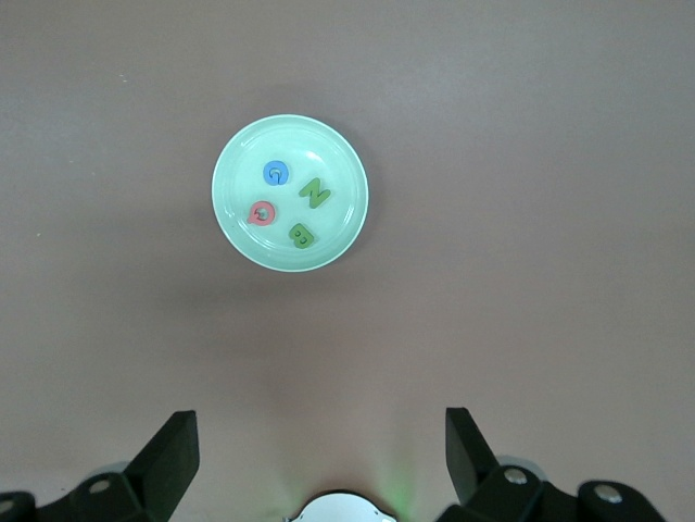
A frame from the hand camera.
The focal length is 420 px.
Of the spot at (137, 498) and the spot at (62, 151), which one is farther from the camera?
spot at (62, 151)
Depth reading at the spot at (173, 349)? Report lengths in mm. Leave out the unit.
622
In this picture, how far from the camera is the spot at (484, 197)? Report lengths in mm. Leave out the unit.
552
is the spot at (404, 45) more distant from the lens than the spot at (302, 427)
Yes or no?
No
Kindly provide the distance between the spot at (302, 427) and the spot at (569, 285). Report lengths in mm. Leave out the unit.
450
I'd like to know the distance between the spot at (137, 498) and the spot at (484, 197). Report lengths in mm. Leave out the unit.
522
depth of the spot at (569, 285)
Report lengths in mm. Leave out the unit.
585
